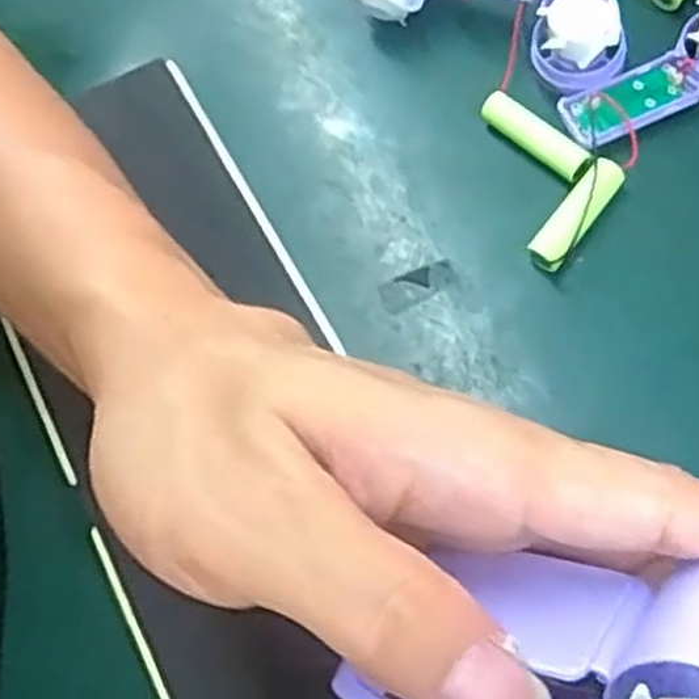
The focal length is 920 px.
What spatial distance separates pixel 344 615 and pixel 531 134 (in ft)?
0.804

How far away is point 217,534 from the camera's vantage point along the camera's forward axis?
180mm

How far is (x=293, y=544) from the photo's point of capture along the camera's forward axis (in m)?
0.177

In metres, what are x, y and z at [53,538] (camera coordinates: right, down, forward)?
(-0.100, 0.064, 0.358)

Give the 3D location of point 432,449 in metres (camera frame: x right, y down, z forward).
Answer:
(0.017, 0.019, 0.186)

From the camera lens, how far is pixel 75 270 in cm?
24.2

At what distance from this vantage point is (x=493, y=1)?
40.6 cm

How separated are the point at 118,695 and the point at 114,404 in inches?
6.40

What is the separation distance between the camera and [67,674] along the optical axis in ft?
1.127

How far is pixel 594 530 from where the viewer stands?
0.183 m

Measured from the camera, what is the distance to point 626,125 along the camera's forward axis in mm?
355

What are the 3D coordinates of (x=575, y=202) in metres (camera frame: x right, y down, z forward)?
(0.089, -0.058, 0.349)

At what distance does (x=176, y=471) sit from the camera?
0.189 metres

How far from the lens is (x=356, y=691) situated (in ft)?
0.640
